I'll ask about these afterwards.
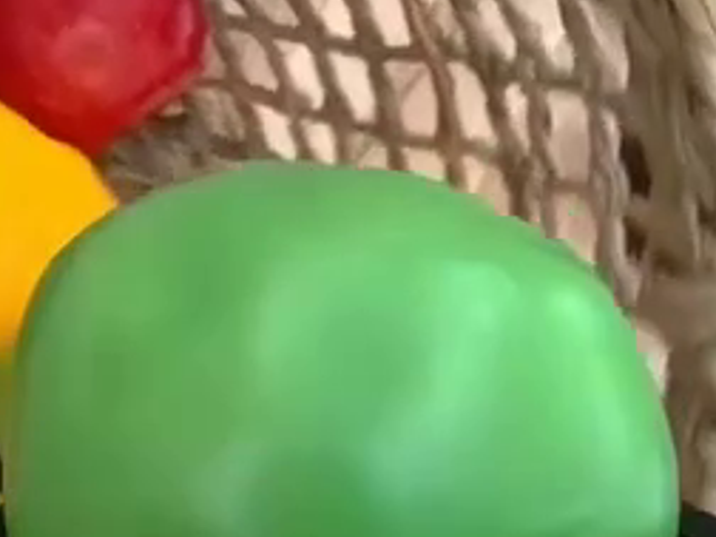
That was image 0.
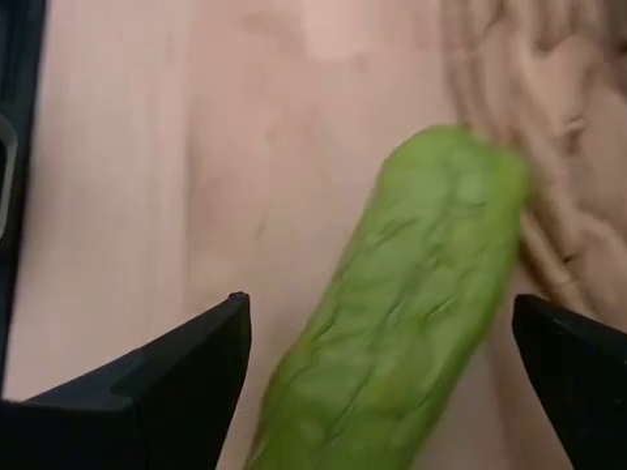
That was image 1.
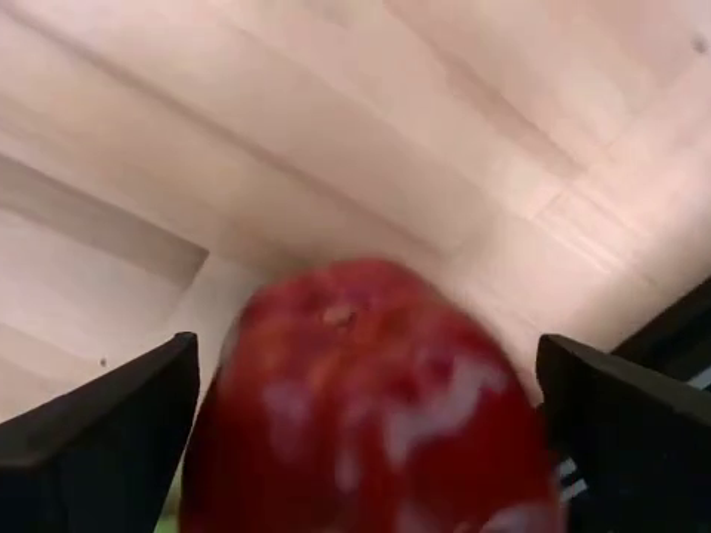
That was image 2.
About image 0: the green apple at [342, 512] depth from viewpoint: 0.075 m
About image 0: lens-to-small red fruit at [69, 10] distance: 0.249 m
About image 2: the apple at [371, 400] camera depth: 0.079 m
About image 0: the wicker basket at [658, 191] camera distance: 0.182 m
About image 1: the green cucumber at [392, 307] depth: 0.094 m
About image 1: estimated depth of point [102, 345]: 0.139 m
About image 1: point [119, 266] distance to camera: 0.145 m
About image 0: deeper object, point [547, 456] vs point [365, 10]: Point [365, 10]
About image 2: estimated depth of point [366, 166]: 0.105 m
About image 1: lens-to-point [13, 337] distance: 0.143 m
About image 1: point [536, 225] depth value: 0.123 m
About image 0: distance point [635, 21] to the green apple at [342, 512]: 0.131 m
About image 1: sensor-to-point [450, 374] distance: 0.091 m
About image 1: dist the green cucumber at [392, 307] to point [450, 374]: 0.019 m
